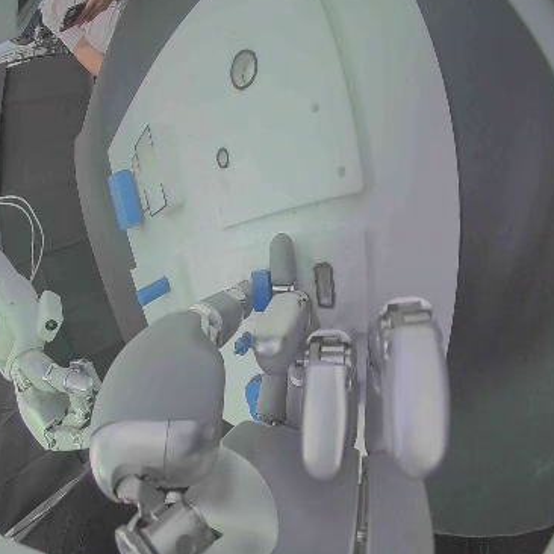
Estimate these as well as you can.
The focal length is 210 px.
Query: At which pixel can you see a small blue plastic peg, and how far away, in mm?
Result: (261, 289), 131 mm
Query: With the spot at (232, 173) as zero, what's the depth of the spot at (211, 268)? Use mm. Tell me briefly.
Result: 46 mm farther.
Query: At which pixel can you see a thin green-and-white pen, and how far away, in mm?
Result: No thin green-and-white pen in view, so I can't say.
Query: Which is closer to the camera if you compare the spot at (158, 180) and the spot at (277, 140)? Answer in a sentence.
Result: It looks like the spot at (277, 140) is nearer.
